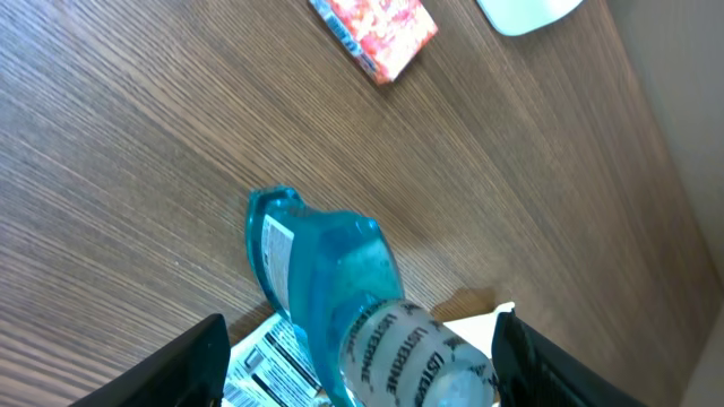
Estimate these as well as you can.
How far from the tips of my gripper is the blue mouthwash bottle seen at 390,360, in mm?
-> 10 millimetres
